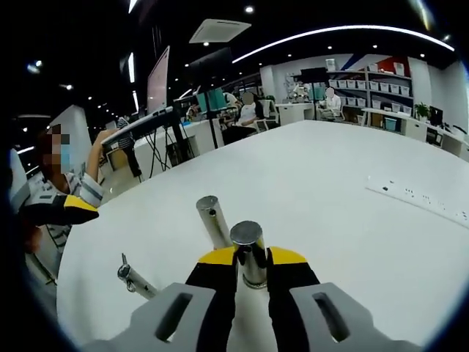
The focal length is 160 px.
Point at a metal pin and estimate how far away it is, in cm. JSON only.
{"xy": [207, 205], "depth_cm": 12.2}
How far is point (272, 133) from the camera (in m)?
0.589
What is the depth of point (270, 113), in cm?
323.2
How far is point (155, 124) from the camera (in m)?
0.484
